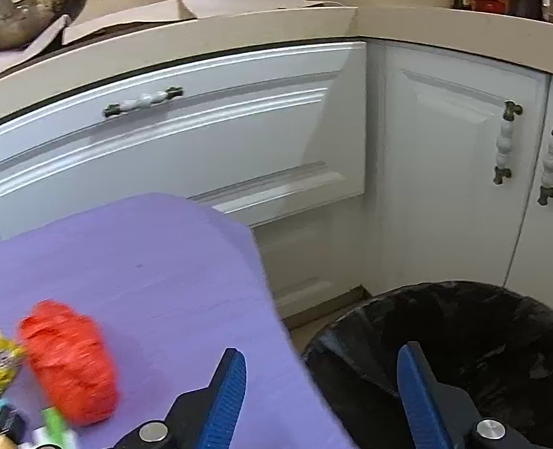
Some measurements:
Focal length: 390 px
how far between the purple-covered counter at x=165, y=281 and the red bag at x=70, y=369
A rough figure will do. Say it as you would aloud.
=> eleven centimetres
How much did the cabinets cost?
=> Can't tell from the photo.
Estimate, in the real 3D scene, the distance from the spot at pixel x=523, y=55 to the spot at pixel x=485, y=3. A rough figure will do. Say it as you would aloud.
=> fifty-three centimetres
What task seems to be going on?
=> Possibly clearing items into a bin.
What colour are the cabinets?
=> The cabinets are white.
